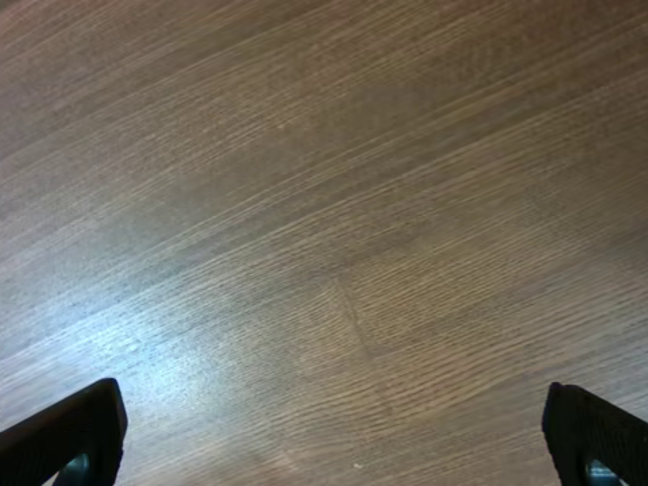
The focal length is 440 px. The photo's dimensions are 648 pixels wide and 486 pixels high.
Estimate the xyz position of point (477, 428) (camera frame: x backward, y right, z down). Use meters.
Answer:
(-0.265, 0.095, 0.114)

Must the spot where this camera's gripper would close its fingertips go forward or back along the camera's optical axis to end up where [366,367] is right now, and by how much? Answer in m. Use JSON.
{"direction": "forward", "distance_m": 0.184}

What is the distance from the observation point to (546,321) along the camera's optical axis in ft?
0.846

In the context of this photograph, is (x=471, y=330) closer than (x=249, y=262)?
Yes

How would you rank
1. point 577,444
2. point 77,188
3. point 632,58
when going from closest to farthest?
point 577,444 → point 632,58 → point 77,188

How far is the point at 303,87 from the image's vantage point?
29.0 cm

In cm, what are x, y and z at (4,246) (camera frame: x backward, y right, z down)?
(-33.2, -23.5, 0.2)

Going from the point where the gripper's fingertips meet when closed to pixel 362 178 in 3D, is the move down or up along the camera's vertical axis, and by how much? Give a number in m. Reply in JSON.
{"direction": "up", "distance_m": 0.076}

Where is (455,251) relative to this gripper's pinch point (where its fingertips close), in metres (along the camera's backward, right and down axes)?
(-0.174, 0.078, -0.029)

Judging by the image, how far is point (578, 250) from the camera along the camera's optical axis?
25.5 cm

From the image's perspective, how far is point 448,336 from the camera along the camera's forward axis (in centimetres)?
26.9

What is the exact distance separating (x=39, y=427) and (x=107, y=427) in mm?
20

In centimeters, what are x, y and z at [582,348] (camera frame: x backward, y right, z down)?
(-25.4, 15.5, 6.3)

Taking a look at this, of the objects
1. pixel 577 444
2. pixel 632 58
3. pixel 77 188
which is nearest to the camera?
pixel 577 444

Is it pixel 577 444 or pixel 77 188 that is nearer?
pixel 577 444

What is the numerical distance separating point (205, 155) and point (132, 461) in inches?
8.56

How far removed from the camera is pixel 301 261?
0.945 ft

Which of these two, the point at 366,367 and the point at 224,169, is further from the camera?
the point at 224,169

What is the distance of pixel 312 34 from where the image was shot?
289 millimetres

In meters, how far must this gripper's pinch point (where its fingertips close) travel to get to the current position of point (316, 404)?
0.203

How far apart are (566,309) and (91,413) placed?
0.841 ft

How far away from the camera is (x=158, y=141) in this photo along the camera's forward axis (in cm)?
30.9

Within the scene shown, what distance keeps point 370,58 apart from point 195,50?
0.400ft

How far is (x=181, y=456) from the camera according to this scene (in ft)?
0.994

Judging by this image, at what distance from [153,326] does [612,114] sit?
1.067 feet

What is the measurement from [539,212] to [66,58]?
0.344m

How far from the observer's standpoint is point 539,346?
0.258 m
